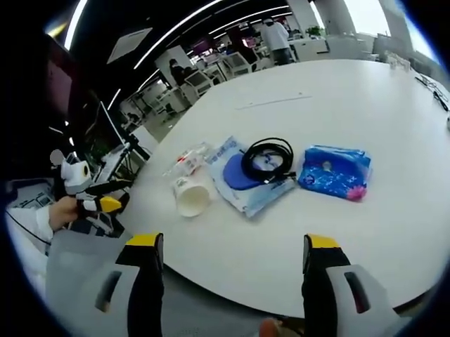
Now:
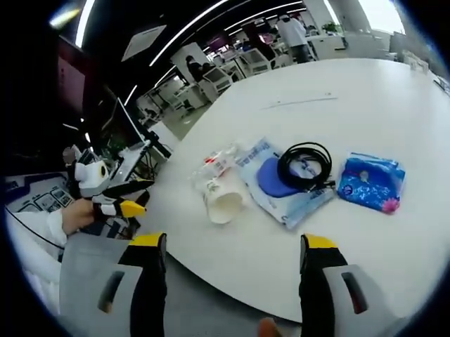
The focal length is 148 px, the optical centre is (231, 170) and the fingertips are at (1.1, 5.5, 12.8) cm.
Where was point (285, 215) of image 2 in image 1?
[245, 206]
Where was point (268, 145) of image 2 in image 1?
[235, 143]
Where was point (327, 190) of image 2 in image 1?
[287, 181]
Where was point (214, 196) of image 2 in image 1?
[181, 190]
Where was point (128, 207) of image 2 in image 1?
[107, 202]
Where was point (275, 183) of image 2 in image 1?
[239, 177]
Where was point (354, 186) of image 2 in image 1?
[316, 176]
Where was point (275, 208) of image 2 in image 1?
[237, 200]
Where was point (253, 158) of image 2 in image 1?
[221, 155]
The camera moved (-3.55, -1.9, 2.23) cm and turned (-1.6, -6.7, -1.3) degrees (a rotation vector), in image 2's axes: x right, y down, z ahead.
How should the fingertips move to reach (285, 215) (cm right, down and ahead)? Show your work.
In image 1: (245, 206)
Lens distortion: too large to triangulate
Depth by eye ≈ 22.4 cm
Right of the camera ≈ 8.8 cm
Down from the camera ≈ 7.5 cm
From the fingertips = (right, down, depth) − fingertips = (8.8, 7.5, 22.4) − (1.1, 5.5, 12.8) = (7.7, 2.0, 9.6) cm
If I closed now, would that point be between the fingertips? no
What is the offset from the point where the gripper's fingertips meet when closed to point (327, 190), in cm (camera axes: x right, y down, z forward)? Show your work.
In image 1: (287, 181)
Lens distortion: too large to triangulate
Depth by eye ≈ 20.9 cm
Right of the camera ≈ 16.0 cm
Down from the camera ≈ 3.4 cm
From the fingertips = (right, down, depth) − fingertips = (16.0, 3.4, 20.9) − (1.1, 5.5, 12.8) = (14.9, -2.1, 8.1) cm
If I closed now, would that point be between the fingertips? no
